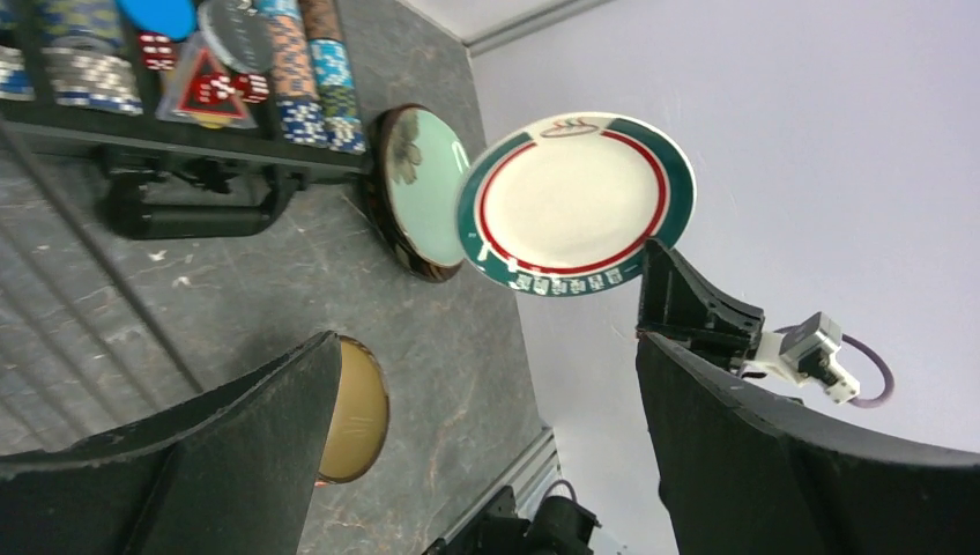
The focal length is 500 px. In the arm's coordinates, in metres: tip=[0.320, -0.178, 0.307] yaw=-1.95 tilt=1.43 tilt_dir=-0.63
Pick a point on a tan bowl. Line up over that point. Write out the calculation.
Tan bowl: pixel (358, 424)
Going straight down, the gripper lands at: (40, 417)
Error right in the picture ~ 0.198 m
Error up in the picture ~ 0.013 m
Picture right, in the arm's axes = (cos(yaw), sin(yaw)) = (cos(-1.95), sin(-1.95)) = (-0.370, -0.929)
Picture up, in the arm's axes = (-sin(yaw), cos(yaw)) = (0.929, -0.370)
Move = error right * picture right + error up * picture up = 0.198 * (-0.370, -0.929) + 0.013 * (0.929, -0.370) = (-0.061, -0.189) m
Target = tip + move = (0.320, -0.178) + (-0.061, -0.189) = (0.259, -0.367) m
Length of the move = sqrt((-0.061)**2 + (-0.189)**2) = 0.199 m
Lined up to begin with (within 0.02 m)? 0.199 >= 0.02, so no
